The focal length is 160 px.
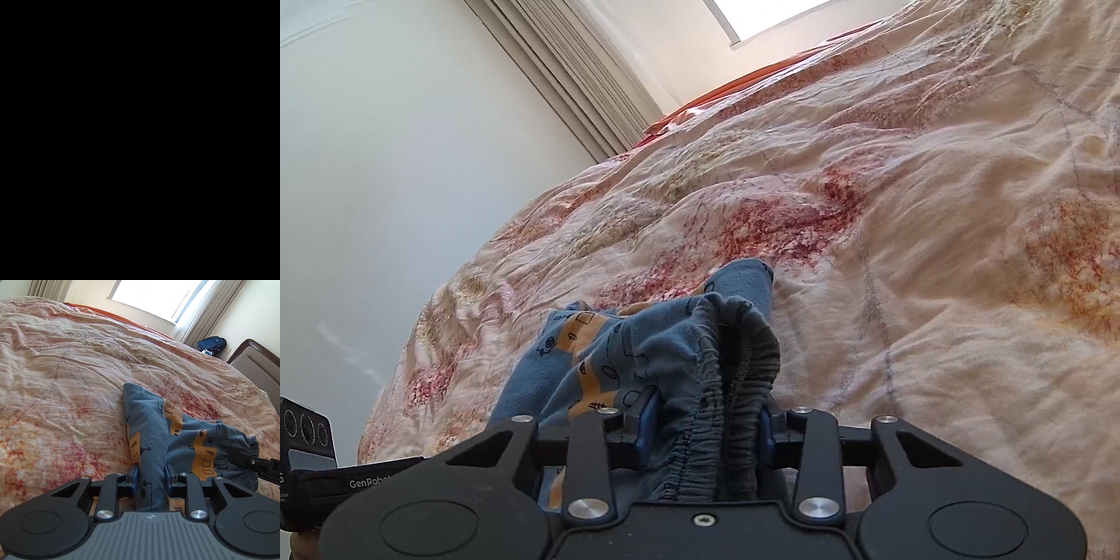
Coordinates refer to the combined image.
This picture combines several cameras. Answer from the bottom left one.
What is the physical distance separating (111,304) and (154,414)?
2.596 meters

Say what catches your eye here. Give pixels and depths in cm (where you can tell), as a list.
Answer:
- brown padded headboard [279, 372]: 109.3 cm
- wrinkled cream quilt [63, 377]: 21.6 cm
- bright window [150, 295]
- dark blue backpack [212, 344]: 207.4 cm

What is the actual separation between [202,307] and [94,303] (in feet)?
5.686

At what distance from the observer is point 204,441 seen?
7.87 inches

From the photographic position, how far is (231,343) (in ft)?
6.373

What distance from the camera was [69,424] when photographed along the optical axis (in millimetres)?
166

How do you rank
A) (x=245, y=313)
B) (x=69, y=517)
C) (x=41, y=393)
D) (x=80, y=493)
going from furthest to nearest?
(x=245, y=313)
(x=41, y=393)
(x=80, y=493)
(x=69, y=517)

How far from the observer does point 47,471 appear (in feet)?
0.394

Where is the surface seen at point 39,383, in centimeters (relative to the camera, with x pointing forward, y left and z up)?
(18.8, 14.2, 5.3)

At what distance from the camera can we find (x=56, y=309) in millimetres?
417

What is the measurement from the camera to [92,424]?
0.179m

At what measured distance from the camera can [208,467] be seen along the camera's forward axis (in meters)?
0.183

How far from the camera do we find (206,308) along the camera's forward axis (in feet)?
6.701

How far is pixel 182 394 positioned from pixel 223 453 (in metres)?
0.176

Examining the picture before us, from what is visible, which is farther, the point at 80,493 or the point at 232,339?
the point at 232,339

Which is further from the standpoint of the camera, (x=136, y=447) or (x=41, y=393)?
(x=41, y=393)

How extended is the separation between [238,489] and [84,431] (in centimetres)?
15.5

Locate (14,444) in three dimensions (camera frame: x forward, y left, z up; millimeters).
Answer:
(121, 125, -21)
